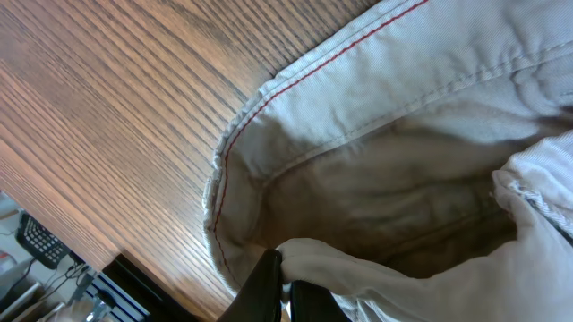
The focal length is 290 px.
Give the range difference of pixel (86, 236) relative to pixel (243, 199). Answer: About 3.8 in further away.
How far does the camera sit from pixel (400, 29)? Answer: The camera is 3.9 in from pixel (400, 29).
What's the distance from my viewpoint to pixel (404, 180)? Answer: About 4.8 in.
